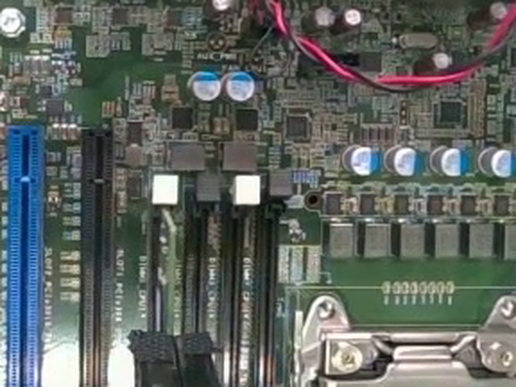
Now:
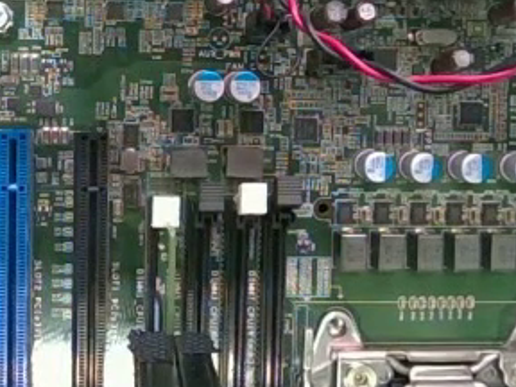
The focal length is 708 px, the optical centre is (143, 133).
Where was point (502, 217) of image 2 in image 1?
[480, 208]
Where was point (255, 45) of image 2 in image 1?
[249, 48]
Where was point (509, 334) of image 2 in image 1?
[487, 317]
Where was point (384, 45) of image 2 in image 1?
[370, 48]
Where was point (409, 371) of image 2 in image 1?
[393, 351]
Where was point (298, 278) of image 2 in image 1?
[289, 265]
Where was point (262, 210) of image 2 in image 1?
[255, 201]
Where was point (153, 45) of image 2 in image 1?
[155, 48]
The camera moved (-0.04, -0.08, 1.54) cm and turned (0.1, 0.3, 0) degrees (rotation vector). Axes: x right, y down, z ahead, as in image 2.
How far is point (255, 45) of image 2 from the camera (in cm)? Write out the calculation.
In image 1: (249, 48)
Lens distortion: small
Corrected for the turn = (249, 48) rotated by (-0.1, -0.3, 0) degrees = (245, 49)
Disparity in x = 245 − 255 = -10 px
Pixels from centre = 245 − 143 = 102 px
Depth = (focal length × move right − pixels from centre × move ahead) ÷ disparity = (708 × (-0.04) − 102 × 1.54) ÷ (-10) = (-28.32 − 157.08) ÷ (-10) = -185.4 ÷ (-10) = 18.5 cm
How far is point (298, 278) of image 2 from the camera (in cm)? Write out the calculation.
In image 1: (289, 265)
Lens distortion: small
Corrected for the turn = (289, 265) rotated by (-0.1, -0.3, 0) degrees = (285, 266)
Disparity in x = 285 − 298 = -13 px
Pixels from centre = 285 − 143 = 142 px
Depth = (focal length × move right − pixels from centre × move ahead) ÷ disparity = (708 × (-0.04) − 142 × 1.54) ÷ (-13) = (-28.32 − 218.68) ÷ (-13) = -247 ÷ (-13) = 19.0 cm
